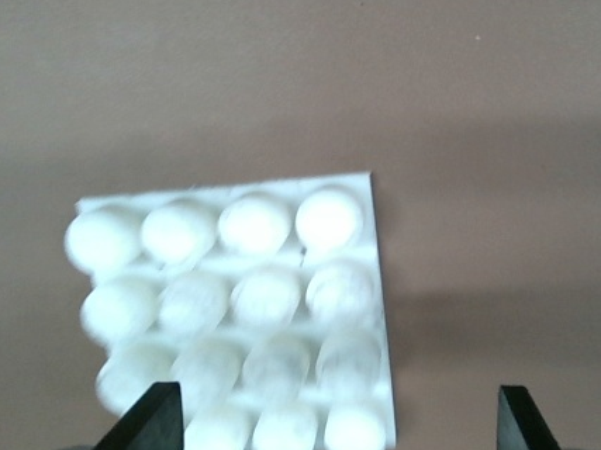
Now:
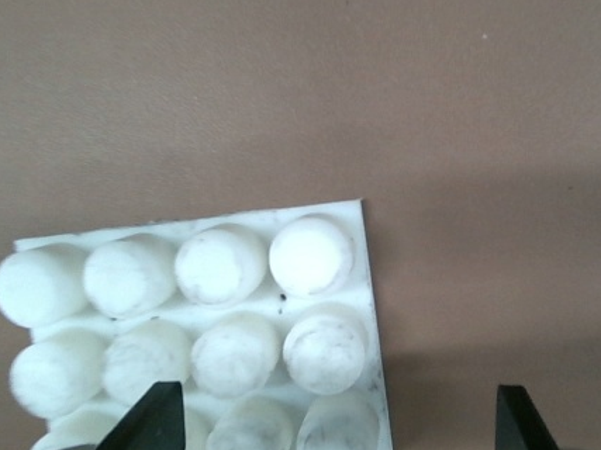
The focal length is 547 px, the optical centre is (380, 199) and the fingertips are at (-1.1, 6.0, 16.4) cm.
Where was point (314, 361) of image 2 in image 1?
[331, 306]
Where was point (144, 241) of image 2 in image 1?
[192, 206]
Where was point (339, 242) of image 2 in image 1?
[353, 209]
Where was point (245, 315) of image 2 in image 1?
[274, 268]
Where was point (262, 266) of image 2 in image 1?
[289, 227]
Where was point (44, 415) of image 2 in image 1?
[108, 344]
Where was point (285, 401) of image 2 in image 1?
[305, 335]
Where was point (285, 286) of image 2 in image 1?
[307, 243]
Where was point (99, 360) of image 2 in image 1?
[153, 302]
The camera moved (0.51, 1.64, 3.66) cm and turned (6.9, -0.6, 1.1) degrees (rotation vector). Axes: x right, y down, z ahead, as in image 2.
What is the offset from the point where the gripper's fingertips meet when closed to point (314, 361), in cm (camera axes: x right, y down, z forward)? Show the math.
Same point in image 1: (331, 306)
Lens distortion: small
Corrected for the turn = (331, 306) rotated by (-6.9, 0.6, -1.1) degrees = (338, 377)
Shift in x = 338 - 314 = 24 px
Pixels from centre = 338 - 380 = -42 px
Depth = (focal length × move right - pixels from centre × move ahead) / shift = (547 × 0.51 - (-42) × 3.66) / 24 = (278.97 - (-153.72)) / 24 = 432.69 / 24 = 18.0 cm
Right of the camera = (x - centre x) × depth / focal length = (314 - 380) × 18.0 / 547 = -2.2 cm
Down from the camera = (y - centre y) × depth / focal length = (361 - 199) × 18.0 / 547 = 5.3 cm
From the fingertips = (right, down, depth) - fingertips = (-2.2, 5.3, 18.0) - (-1.1, 6.0, 16.4) = (-1.1, -0.7, 1.6) cm
Would the fingertips close on that exact spot? no
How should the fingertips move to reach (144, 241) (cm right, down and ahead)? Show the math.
Same point in image 1: (192, 206)
Lens distortion: small
Corrected for the turn = (192, 206) rotated by (-6.9, 0.6, -1.1) degrees = (197, 276)
Shift in x = 197 - 144 = 53 px
Pixels from centre = 197 - 380 = -183 px
Depth = (focal length × move right - pixels from centre × move ahead) / shift = (547 × 0.51 - (-183) × 3.66) / 53 = (278.97 - (-669.78)) / 53 = 948.75 / 53 = 17.9 cm
Right of the camera = (x - centre x) × depth / focal length = (144 - 380) × 17.9 / 547 = -7.7 cm
Down from the camera = (y - centre y) × depth / focal length = (241 - 199) × 17.9 / 547 = 1.4 cm
From the fingertips = (right, down, depth) - fingertips = (-7.7, 1.4, 17.9) - (-1.1, 6.0, 16.4) = (-6.6, -4.6, 1.5) cm
Would the fingertips close on that exact spot? no
